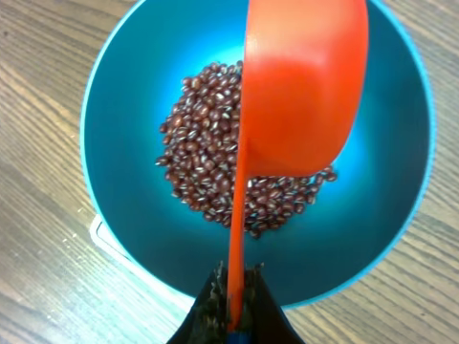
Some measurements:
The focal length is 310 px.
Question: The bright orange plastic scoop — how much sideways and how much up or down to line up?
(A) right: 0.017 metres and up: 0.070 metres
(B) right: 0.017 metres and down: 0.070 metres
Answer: (A) right: 0.017 metres and up: 0.070 metres

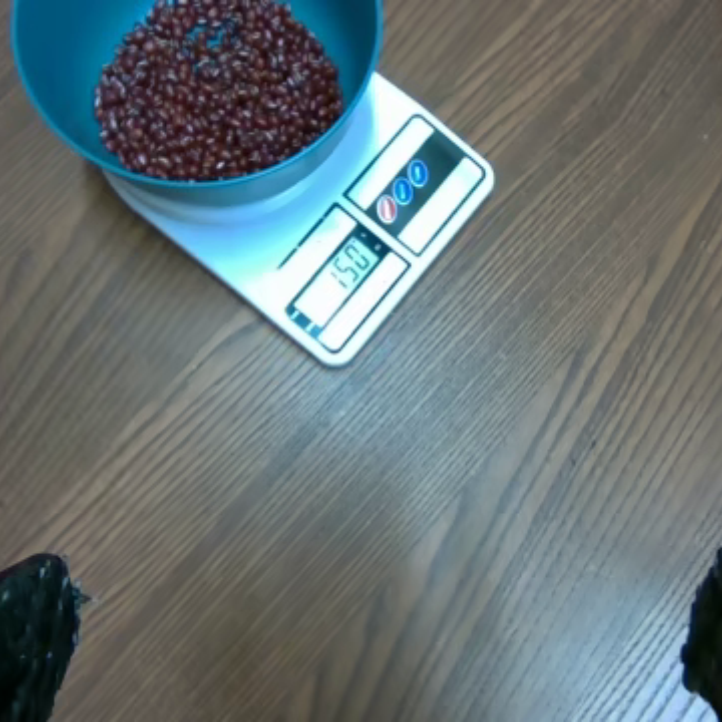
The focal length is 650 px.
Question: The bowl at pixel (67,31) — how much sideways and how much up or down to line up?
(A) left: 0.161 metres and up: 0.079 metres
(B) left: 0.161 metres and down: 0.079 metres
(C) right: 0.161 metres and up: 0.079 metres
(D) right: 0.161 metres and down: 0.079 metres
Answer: (A) left: 0.161 metres and up: 0.079 metres

